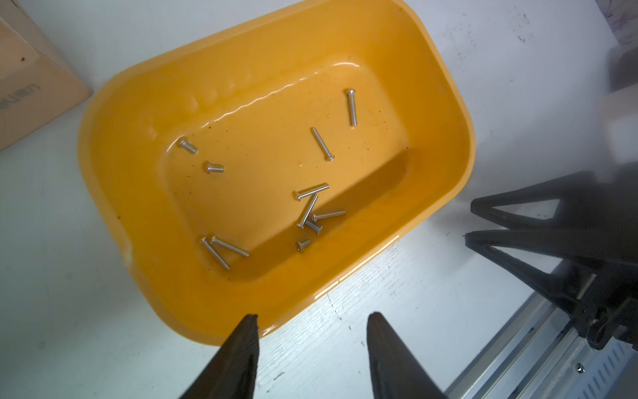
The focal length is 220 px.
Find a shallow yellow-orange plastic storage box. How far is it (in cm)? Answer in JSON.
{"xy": [240, 92], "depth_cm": 19.1}
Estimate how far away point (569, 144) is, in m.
0.289
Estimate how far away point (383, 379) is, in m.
0.077
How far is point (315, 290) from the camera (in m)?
0.137
